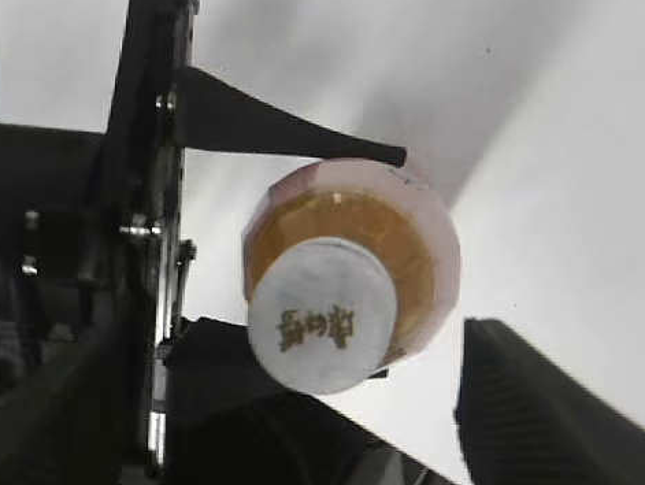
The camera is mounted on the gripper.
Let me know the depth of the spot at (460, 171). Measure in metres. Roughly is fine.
0.33 meters

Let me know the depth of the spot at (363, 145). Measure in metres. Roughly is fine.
0.20 meters

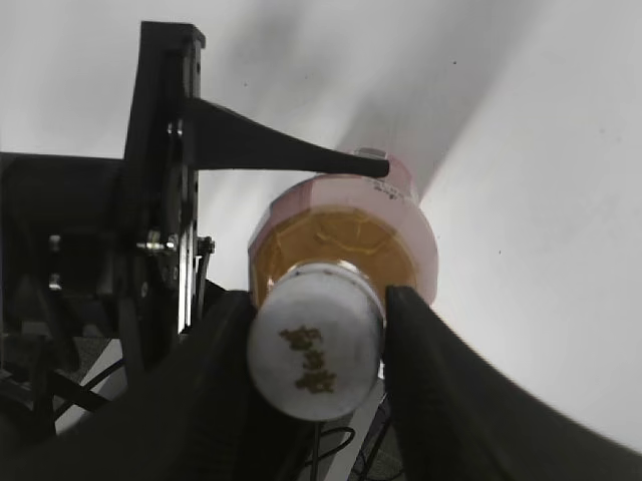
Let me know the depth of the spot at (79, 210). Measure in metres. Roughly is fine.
0.15 meters

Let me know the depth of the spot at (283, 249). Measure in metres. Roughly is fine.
0.14 meters

